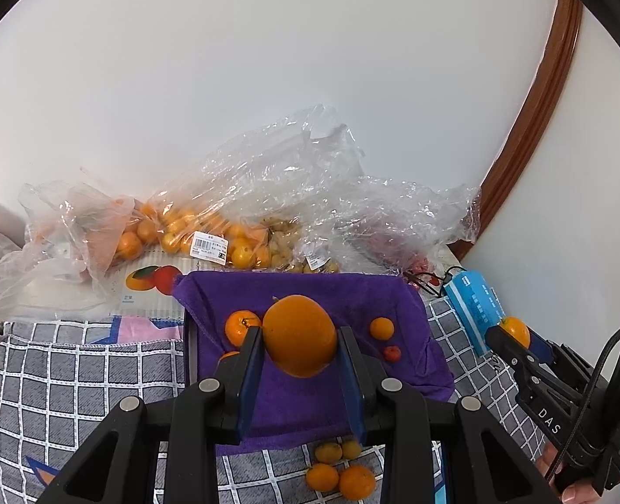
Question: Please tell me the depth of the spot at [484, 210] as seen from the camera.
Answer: Depth: 601 millimetres.

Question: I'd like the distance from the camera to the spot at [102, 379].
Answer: 201 millimetres.

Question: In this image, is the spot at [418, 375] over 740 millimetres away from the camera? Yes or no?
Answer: No

